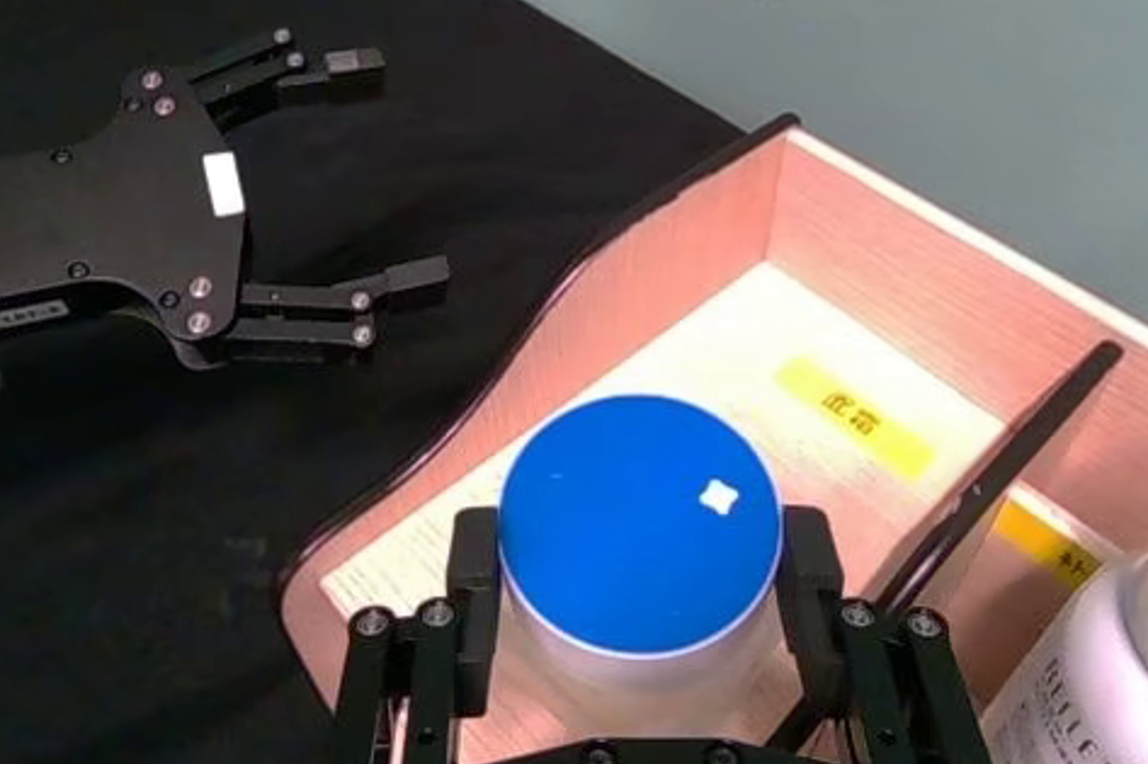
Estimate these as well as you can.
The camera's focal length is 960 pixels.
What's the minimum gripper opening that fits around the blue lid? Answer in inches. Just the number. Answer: 1.7
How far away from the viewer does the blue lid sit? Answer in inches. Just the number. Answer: 6.0
